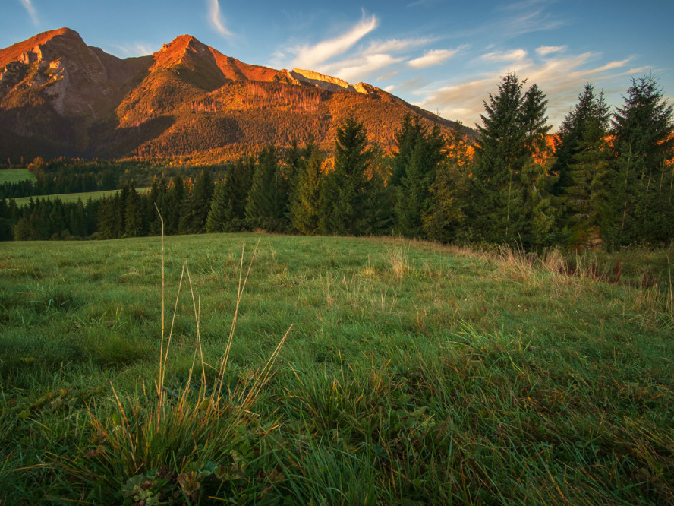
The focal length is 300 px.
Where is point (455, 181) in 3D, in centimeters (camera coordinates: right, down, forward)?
(925, -568, 2425)

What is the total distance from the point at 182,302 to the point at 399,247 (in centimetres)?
965

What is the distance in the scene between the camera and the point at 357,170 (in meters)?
28.4

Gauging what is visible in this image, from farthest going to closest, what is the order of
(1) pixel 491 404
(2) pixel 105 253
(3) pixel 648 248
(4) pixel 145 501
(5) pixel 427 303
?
1. (3) pixel 648 248
2. (2) pixel 105 253
3. (5) pixel 427 303
4. (1) pixel 491 404
5. (4) pixel 145 501

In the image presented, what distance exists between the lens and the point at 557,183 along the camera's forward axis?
89.5 ft

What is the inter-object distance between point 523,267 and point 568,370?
4.41 m

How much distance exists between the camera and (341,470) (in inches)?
50.9

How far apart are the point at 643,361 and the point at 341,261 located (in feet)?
22.0

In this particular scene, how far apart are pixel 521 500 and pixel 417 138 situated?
28.6 m

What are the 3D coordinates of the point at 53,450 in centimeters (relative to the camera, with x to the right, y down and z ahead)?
(-138, 96, 141)

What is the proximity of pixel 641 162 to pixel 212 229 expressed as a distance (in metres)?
43.5

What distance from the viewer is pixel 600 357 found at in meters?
2.29

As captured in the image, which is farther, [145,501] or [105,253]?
[105,253]

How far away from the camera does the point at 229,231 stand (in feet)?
129

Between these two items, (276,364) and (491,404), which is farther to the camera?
(276,364)

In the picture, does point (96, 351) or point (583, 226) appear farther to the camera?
point (583, 226)

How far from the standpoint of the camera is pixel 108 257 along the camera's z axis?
912 cm

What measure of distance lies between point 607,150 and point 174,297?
31.1 metres

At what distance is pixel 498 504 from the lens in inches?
45.7

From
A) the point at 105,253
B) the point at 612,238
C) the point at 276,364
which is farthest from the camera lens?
the point at 612,238

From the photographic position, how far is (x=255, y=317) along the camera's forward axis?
11.8 feet

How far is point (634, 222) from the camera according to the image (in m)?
21.4

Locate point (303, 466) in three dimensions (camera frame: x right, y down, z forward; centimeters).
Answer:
(-14, 88, 124)
